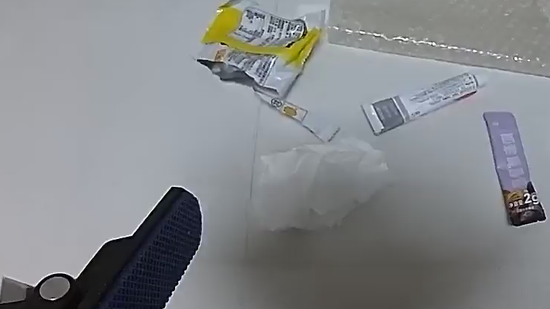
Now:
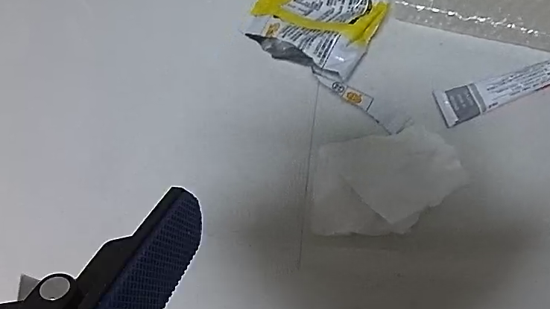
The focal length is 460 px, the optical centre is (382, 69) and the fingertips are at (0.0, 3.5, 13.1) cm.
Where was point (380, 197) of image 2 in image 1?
[315, 196]
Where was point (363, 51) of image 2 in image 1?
[298, 71]
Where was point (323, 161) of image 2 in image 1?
[264, 167]
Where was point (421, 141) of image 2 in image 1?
[350, 147]
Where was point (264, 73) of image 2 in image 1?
[213, 94]
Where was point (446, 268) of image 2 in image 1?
[378, 256]
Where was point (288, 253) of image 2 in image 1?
[236, 247]
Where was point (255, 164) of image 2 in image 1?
[207, 171]
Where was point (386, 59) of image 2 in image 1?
[320, 78]
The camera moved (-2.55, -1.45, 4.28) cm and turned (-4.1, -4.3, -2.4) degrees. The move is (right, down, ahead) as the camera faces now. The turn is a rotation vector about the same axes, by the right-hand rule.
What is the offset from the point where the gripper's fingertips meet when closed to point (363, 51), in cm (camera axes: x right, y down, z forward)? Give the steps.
Match in image 1: (298, 71)
Lens distortion: small
Corrected for the turn = (298, 71) rotated by (4.1, 4.3, 2.4) degrees = (334, 35)
Parallax in x = 334 - 363 = -29 px
Pixels from centre = 334 - 382 = -48 px
Depth = (focal length * move right - pixels from centre * move ahead) / parallax = (460 * (-2.55) - (-48) * 4.28) / (-29) = (-1173 - (-205.44)) / (-29) = -967.56 / (-29) = 33.4 cm
Right of the camera = (x - centre x) * depth / focal length = (363 - 382) * 33.4 / 460 = -1.4 cm
Down from the camera = (y - centre y) * depth / focal length = (51 - 69) * 33.4 / 460 = -1.3 cm
From the fingertips = (right, down, depth) - fingertips = (-1.4, -1.3, 33.4) - (0.0, 3.5, 13.1) = (-1.4, -4.8, 20.3) cm
Would the fingertips close on that exact spot? no
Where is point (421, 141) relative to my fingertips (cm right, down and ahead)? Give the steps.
Match in image 1: (350, 147)
Lens distortion: small
Corrected for the turn = (350, 147) rotated by (4.1, 4.3, 2.4) degrees = (382, 113)
Parallax in x = 382 - 421 = -39 px
Pixels from centre = 382 - 382 = 0 px
Depth = (focal length * move right - pixels from centre * move ahead) / parallax = (460 * (-2.55) - 0 * 4.28) / (-39) = (-1173 - 0) / (-39) = -1173 / (-39) = 30.1 cm
Right of the camera = (x - centre x) * depth / focal length = (421 - 382) * 30.1 / 460 = 2.6 cm
Down from the camera = (y - centre y) * depth / focal length = (141 - 69) * 30.1 / 460 = 4.7 cm
From the fingertips = (right, down, depth) - fingertips = (2.6, 4.7, 30.1) - (0.0, 3.5, 13.1) = (2.6, 1.2, 17.0) cm
Would the fingertips close on that exact spot? no
